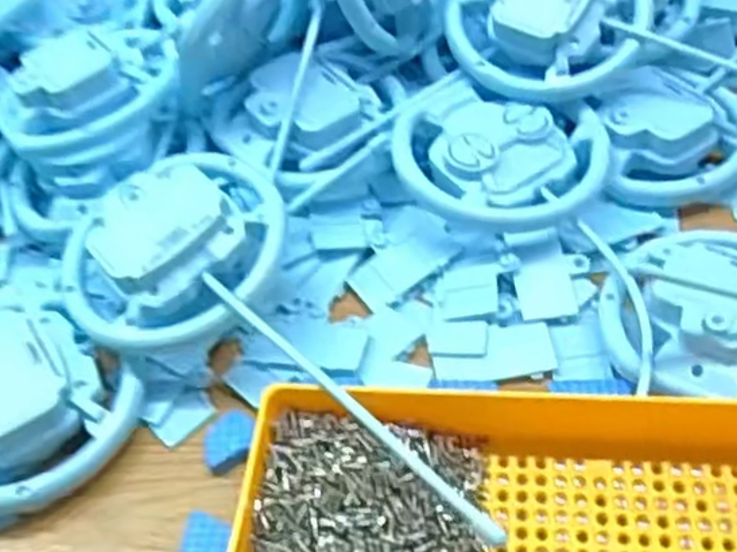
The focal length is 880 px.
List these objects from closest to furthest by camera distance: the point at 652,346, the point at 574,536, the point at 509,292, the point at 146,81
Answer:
the point at 574,536
the point at 652,346
the point at 509,292
the point at 146,81

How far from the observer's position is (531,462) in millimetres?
338

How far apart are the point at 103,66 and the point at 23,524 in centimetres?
22.7

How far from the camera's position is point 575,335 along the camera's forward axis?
39.2 cm

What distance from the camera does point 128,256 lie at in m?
0.385

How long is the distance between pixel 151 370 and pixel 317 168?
12.6cm

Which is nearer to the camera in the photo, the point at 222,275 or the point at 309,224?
the point at 222,275

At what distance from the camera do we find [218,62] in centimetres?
44.4

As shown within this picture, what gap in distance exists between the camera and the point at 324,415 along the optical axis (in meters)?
0.343

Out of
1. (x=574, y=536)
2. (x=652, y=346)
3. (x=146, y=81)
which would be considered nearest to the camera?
(x=574, y=536)

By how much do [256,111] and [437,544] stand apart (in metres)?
0.240

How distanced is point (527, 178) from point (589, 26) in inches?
3.47

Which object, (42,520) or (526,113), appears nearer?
(42,520)

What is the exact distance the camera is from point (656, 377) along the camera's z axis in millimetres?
356

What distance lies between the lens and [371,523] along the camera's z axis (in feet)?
1.028

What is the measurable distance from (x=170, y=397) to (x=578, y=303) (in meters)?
0.188

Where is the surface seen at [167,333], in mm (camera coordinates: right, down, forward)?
(-87, 25, 386)

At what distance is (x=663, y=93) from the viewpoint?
0.459 meters

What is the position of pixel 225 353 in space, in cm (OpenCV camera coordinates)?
(-6.5, 3.5, 40.6)

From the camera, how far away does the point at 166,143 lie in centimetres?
47.2

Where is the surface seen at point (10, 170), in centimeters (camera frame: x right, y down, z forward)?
(-19.6, -5.8, 48.5)

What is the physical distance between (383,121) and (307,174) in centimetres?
5.1
